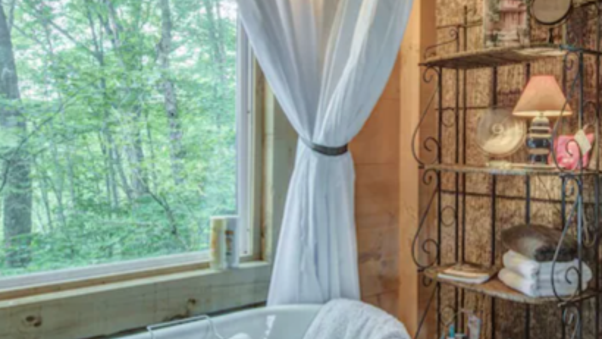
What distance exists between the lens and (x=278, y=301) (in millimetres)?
2442

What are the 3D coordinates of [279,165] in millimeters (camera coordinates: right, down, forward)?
(-63, -19, 2754)

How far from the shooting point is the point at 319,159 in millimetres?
2414

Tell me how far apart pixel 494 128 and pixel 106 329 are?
1.62m

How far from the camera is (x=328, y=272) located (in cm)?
242

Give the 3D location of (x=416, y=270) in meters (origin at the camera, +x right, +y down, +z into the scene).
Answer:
(0.57, 0.49, 2.91)

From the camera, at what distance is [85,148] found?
98.5 inches

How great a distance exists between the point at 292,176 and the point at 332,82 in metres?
0.40

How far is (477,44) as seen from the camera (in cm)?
264

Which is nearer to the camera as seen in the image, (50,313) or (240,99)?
(50,313)

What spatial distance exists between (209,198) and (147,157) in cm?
30

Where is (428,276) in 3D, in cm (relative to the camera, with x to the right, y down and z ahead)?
(54, 45, 252)

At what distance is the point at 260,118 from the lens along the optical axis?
278cm

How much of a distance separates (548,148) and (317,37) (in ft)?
3.35

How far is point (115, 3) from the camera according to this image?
2546mm

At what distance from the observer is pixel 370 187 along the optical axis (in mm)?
2921

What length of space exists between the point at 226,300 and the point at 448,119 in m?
1.24

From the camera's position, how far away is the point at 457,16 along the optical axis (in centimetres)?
275

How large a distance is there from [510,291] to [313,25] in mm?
1291
